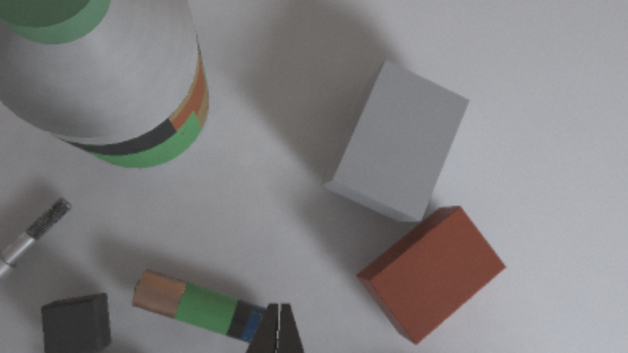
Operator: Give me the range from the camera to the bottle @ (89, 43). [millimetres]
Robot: Approximately 156 millimetres.
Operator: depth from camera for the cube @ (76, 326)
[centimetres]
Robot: Its depth is about 26 centimetres.
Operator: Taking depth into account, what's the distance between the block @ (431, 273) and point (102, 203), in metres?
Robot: About 0.17 metres, straight-line.
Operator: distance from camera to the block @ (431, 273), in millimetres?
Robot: Around 278 millimetres.
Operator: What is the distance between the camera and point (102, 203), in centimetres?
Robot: Approximately 29 centimetres.
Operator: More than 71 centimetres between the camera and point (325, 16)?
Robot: no
